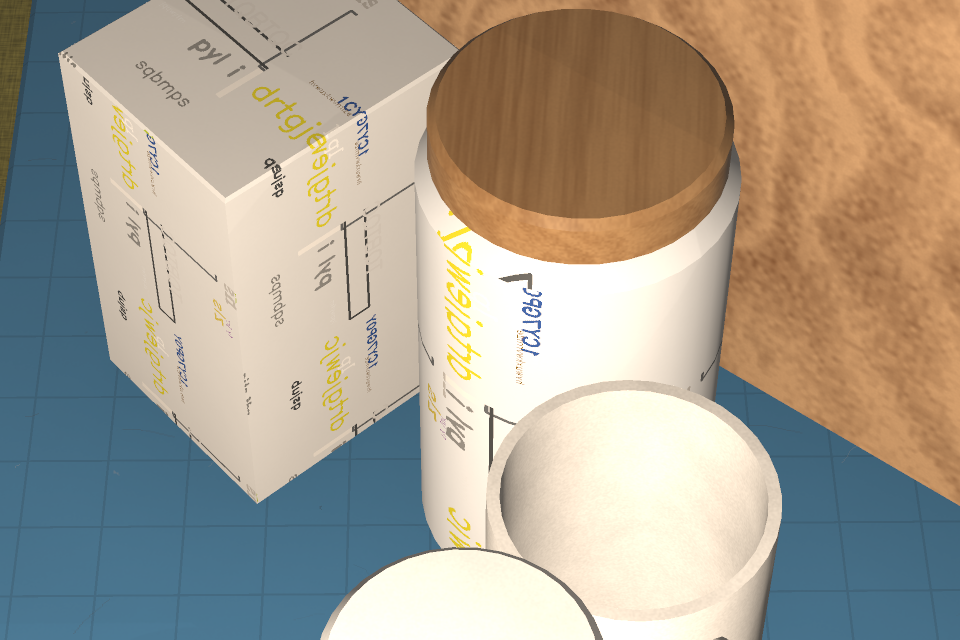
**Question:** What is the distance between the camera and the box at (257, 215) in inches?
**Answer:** 24.3

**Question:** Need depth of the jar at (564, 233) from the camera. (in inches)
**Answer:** 22.2

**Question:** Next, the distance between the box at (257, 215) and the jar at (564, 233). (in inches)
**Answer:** 3.5

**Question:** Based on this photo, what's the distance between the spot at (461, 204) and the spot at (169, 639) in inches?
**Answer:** 6.5

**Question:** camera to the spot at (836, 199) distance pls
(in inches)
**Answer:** 25.7

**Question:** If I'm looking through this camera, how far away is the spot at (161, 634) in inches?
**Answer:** 26.5

